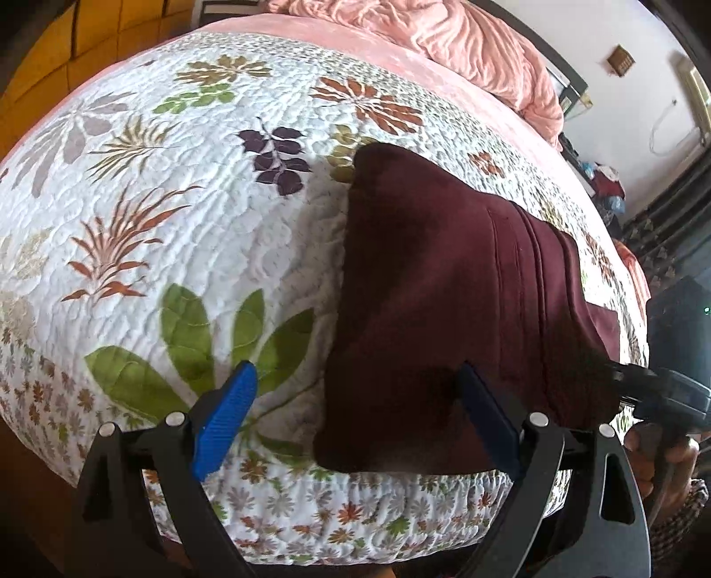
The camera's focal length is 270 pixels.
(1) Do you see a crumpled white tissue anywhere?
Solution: No
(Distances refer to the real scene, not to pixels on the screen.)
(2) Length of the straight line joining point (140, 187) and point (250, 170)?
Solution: roughly 8.7 cm
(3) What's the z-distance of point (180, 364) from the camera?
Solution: The camera is 11.1 cm from point (180, 364).
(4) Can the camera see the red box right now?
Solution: No
